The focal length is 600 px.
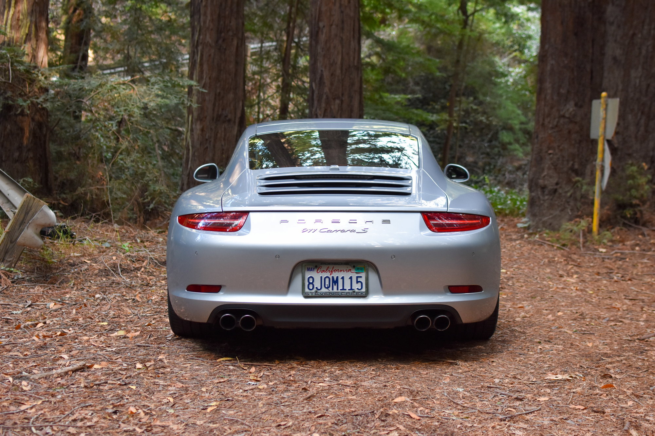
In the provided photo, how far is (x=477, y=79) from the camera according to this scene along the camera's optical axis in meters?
24.8

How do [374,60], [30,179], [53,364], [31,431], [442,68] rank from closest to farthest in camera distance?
[31,431] → [53,364] → [30,179] → [374,60] → [442,68]

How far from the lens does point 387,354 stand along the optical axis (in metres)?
4.05

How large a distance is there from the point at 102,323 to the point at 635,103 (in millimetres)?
8325

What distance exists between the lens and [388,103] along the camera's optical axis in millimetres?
19219

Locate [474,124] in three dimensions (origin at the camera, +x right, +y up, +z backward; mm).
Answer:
(6305, 4035, -25594)

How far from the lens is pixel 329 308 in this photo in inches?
137

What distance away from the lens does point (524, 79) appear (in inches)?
1001

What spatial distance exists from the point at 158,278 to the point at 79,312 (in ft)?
4.43

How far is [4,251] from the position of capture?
5.32 metres

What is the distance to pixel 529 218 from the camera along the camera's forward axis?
33.9 feet

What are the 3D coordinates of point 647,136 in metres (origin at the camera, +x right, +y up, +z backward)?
(4.88, 1.25, -9.09)

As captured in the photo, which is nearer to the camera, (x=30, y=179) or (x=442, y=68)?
(x=30, y=179)

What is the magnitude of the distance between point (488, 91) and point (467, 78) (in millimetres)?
1222

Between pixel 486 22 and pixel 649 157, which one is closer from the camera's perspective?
pixel 649 157

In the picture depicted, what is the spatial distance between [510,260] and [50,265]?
5.83 m

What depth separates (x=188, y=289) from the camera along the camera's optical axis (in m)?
3.62

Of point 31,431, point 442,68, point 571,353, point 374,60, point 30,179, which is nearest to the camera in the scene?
point 31,431

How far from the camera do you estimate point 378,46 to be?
691 inches

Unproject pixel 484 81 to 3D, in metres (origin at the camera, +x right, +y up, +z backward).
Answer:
(6.60, 5.74, -25.11)

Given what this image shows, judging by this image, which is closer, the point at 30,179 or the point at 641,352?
the point at 641,352

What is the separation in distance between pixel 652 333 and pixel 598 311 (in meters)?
0.91

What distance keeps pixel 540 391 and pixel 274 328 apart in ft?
6.93
